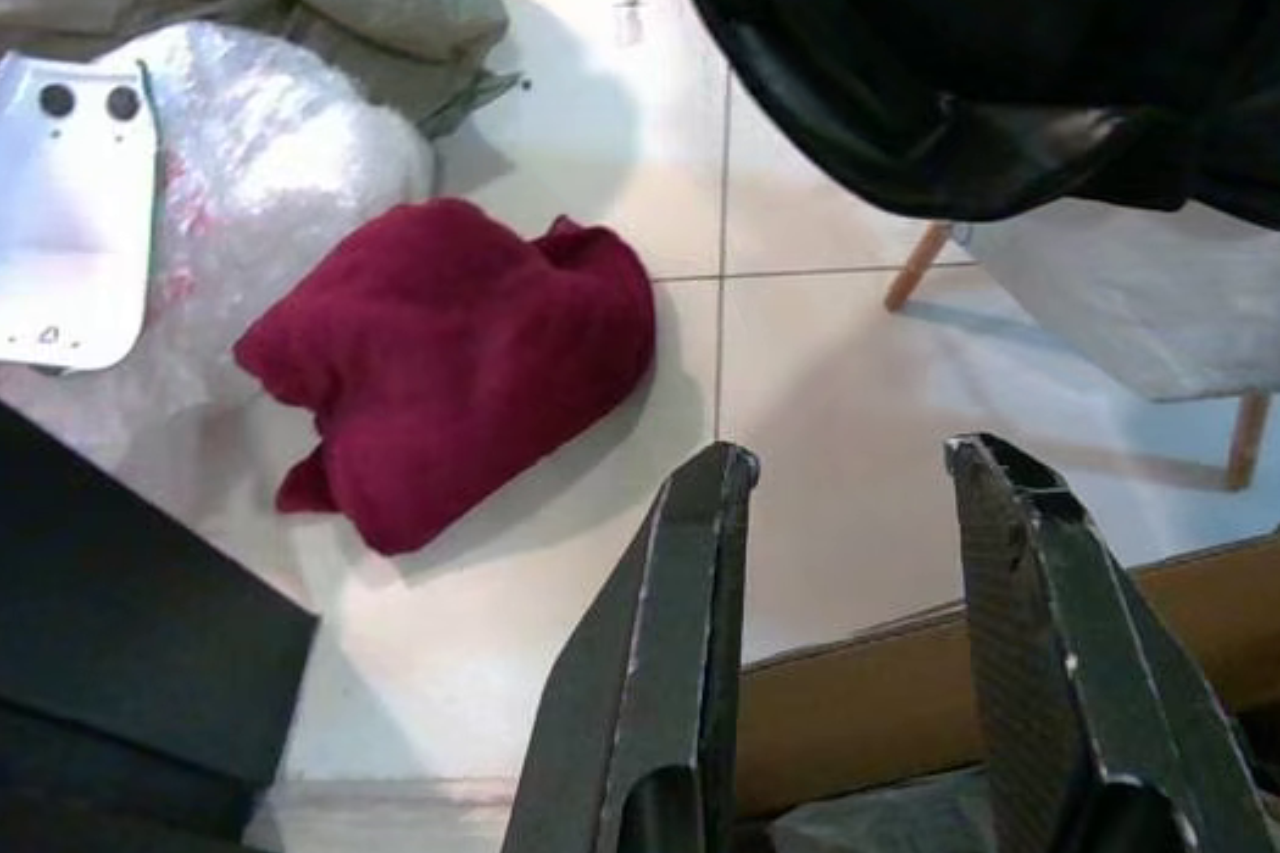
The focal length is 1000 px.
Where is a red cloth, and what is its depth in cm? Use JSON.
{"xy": [447, 344], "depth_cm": 81.6}
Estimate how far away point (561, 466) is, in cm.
90.8
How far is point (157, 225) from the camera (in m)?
0.791
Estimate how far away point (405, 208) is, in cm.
81.7
